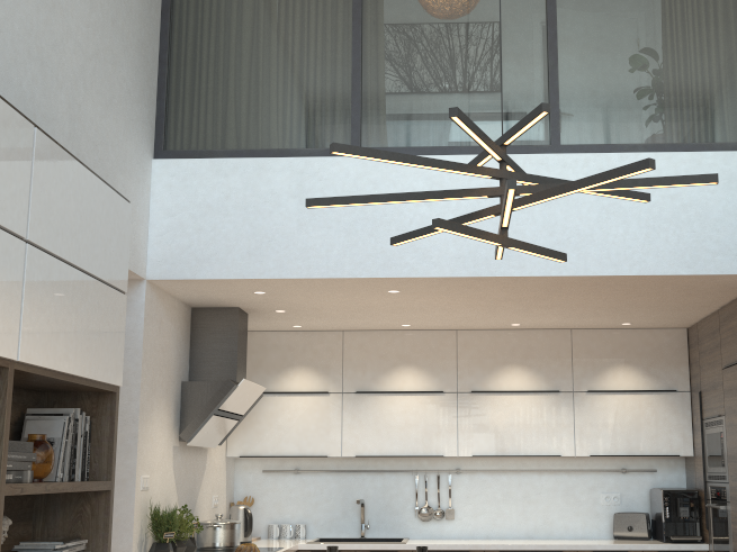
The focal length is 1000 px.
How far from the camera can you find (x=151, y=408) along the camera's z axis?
5.69 m

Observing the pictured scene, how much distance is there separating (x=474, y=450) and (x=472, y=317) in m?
1.08

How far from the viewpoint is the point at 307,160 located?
567cm

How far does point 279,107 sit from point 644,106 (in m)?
2.09

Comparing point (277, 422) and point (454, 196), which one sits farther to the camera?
point (277, 422)

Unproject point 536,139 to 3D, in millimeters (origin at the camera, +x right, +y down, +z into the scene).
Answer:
(952, -773, 5626)

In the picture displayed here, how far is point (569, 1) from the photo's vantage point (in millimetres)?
5770

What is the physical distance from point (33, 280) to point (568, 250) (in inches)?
120

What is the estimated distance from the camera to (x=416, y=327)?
7.42 m

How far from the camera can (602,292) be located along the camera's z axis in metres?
5.92

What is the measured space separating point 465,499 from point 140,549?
2888mm

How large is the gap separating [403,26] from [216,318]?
7.27 ft

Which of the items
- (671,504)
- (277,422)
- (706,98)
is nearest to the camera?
(706,98)

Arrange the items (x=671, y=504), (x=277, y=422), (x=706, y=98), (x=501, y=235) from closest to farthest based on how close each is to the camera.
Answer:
1. (x=501, y=235)
2. (x=706, y=98)
3. (x=671, y=504)
4. (x=277, y=422)

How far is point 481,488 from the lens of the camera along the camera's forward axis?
757 cm

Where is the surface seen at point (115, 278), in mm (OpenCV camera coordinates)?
(-1024, 9, 4101)

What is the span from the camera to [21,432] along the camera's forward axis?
400 centimetres

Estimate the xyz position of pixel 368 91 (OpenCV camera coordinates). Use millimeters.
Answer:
(2, -1065, 5770)

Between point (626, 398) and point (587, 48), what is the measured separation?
2.80 m

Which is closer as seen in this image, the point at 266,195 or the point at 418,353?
the point at 266,195

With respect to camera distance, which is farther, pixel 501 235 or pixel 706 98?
pixel 706 98

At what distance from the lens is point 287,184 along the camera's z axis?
18.5 ft

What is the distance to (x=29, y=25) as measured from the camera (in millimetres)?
4139
